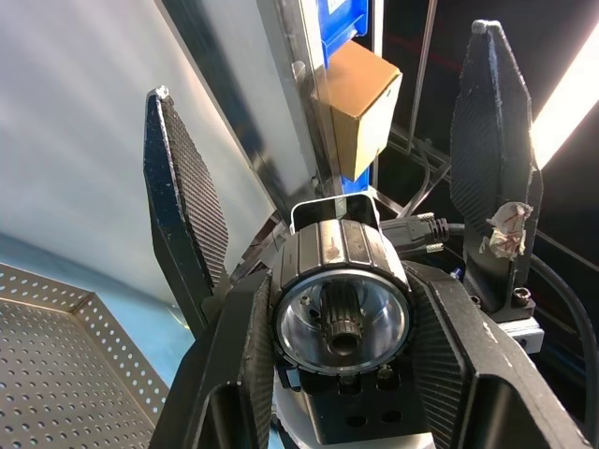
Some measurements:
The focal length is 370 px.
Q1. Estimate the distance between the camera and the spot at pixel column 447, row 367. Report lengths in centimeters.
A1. Approx. 6.7 centimetres

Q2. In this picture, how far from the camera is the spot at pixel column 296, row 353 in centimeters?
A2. Approx. 9.2 centimetres

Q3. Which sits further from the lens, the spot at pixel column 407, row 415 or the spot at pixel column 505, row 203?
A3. The spot at pixel column 407, row 415

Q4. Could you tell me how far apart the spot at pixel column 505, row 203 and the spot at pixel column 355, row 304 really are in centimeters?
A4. Approx. 4.1 centimetres

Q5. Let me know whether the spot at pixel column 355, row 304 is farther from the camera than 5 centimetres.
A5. Yes

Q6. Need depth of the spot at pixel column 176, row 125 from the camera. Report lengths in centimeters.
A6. Approx. 8.5 centimetres

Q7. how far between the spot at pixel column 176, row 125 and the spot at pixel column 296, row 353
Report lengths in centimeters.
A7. Approx. 6.2 centimetres

